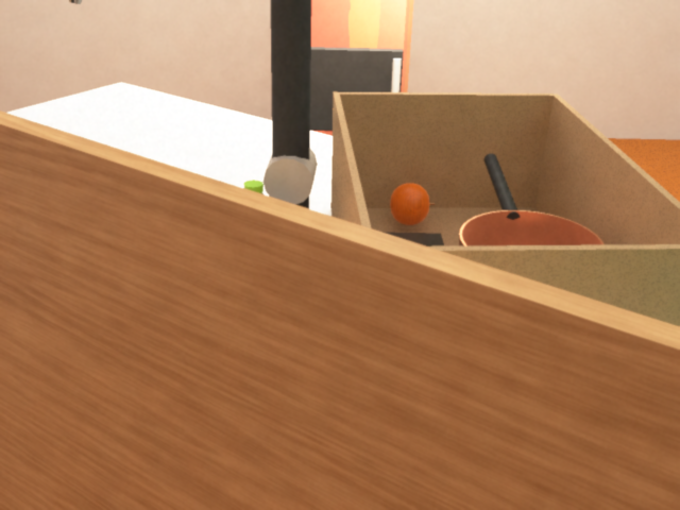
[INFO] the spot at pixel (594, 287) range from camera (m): 0.85
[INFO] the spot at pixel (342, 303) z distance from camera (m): 0.46
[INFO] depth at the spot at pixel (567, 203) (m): 1.29
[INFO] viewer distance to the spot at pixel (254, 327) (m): 0.51
